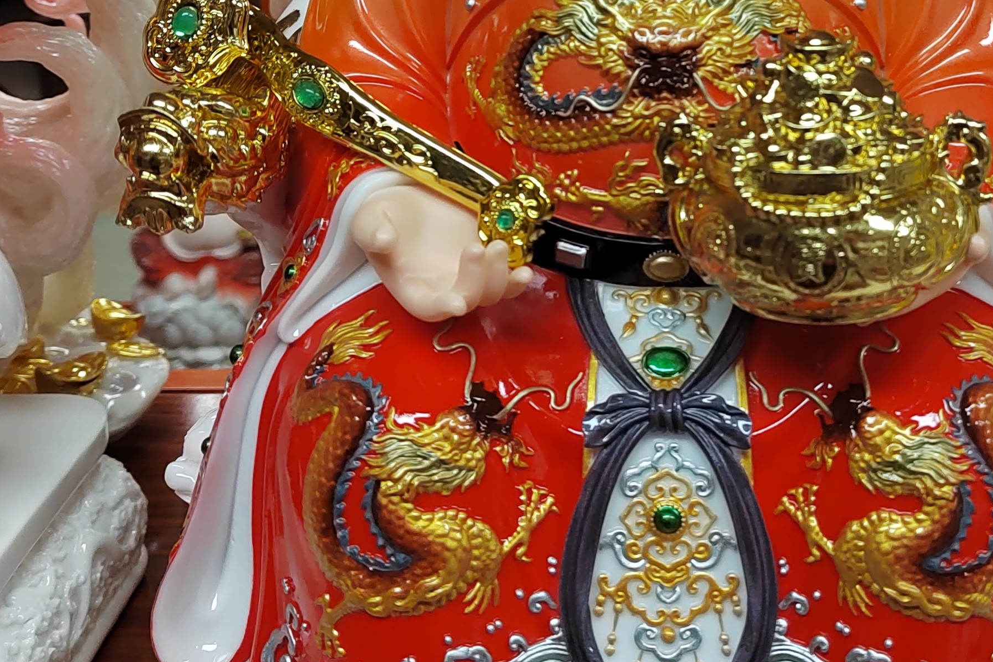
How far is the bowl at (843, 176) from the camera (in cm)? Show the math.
Opposite edges: (655, 154), (992, 154)
True size ≈ 11.0 cm
Size in pixels = 992 - 655 = 337 px
Focal length ≈ 1440 px
Distance from the camera = focal length · true size / size in pixels = 1440 · 11.0 / 337 = 47.0 cm
